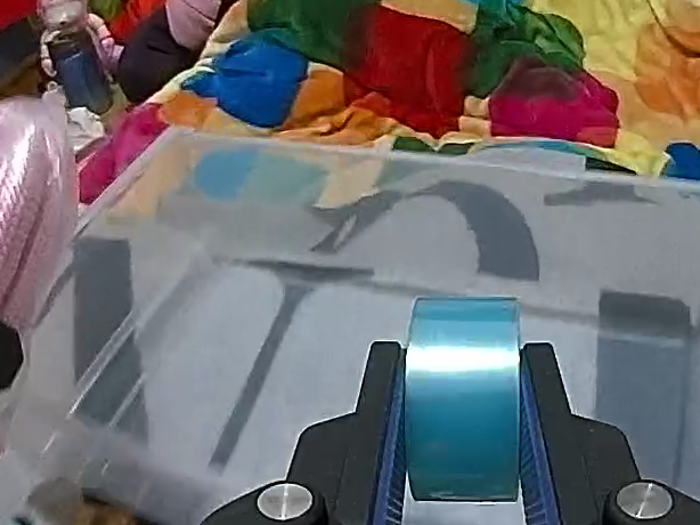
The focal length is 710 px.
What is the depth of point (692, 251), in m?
0.264
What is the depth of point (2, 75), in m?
1.083
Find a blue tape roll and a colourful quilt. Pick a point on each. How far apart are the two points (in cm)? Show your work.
Blue tape roll: pixel (463, 396), depth: about 10.9 cm
Colourful quilt: pixel (463, 25), depth: about 75.0 cm
Difference in the image plane: about 21.5 cm
Depth difference = 75.0 - 10.9 = 64.1 cm
Straight-line distance = sqrt(difference in the image plane^2 + depth difference^2) = sqrt(21.5^2 + 64.1^2) = 67.6 cm
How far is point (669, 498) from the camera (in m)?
0.075
